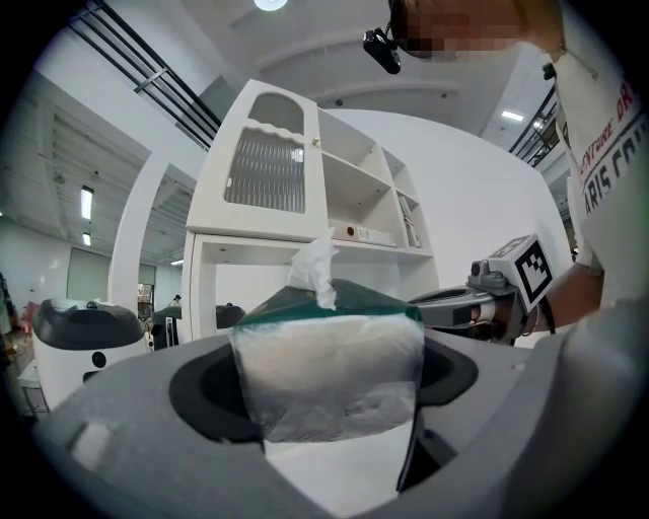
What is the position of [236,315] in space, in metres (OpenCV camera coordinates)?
(-0.580, 0.381, 0.876)

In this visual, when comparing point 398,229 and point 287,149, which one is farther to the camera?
point 398,229

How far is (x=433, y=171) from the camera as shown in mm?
759

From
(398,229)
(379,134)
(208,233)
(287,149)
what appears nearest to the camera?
(208,233)

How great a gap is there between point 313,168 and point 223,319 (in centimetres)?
90.1

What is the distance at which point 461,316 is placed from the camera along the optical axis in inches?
4.91

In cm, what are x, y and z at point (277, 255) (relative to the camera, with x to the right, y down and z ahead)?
(-12.4, -0.3, 37.8)

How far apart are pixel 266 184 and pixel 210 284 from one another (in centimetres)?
27.5

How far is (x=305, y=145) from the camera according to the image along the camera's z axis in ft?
1.301

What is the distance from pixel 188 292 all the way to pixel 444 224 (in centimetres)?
104.8

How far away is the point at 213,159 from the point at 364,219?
0.699 meters

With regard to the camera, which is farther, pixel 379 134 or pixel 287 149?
pixel 379 134

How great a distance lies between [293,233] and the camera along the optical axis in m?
0.317

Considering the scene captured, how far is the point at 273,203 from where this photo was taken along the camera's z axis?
0.310m

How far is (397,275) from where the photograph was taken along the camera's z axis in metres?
0.931

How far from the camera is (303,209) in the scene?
0.348 metres

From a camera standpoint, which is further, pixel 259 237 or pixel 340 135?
pixel 340 135

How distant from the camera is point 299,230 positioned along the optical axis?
1.070 ft

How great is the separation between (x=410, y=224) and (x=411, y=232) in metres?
0.041

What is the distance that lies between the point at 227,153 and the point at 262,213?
0.170 meters

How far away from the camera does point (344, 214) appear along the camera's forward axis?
0.776 metres

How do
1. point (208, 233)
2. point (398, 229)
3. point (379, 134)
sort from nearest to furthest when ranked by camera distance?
point (208, 233), point (398, 229), point (379, 134)

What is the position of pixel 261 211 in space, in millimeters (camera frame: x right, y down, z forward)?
(-131, -93, 289)
